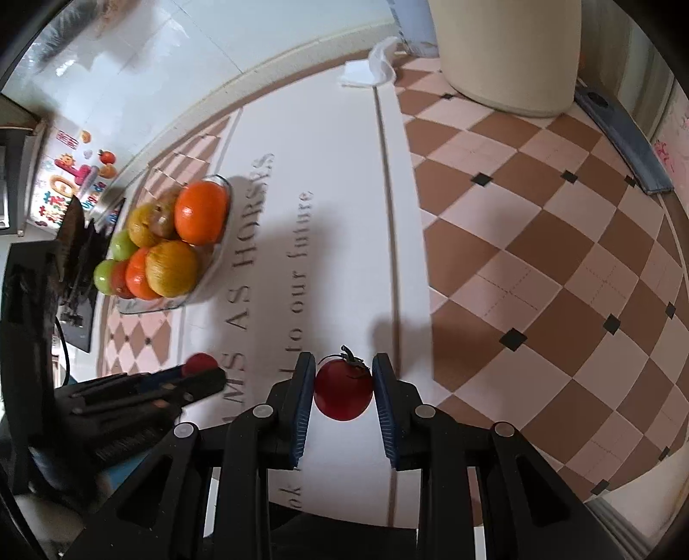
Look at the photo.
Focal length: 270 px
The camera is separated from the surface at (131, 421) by 7.8 cm.
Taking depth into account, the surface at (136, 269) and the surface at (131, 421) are 21.8 cm apart.
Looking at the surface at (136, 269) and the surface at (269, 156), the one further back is the surface at (269, 156).
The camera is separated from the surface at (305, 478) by 16.1 cm.
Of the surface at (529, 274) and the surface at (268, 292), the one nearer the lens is the surface at (529, 274).
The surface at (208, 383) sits 15.5 cm from the camera.
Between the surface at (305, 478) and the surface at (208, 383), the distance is 10.0 cm.
